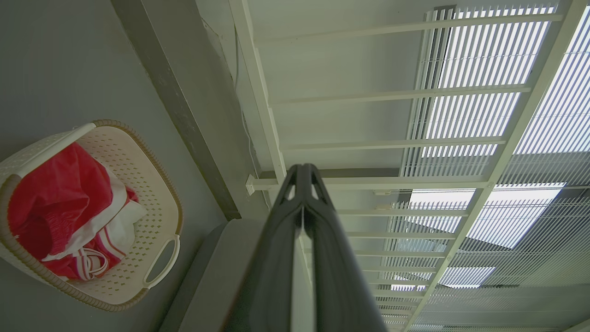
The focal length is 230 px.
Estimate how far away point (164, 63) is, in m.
0.55
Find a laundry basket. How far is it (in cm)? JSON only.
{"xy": [107, 139], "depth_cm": 36.9}
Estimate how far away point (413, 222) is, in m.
1.16
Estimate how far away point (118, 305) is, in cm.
33.7
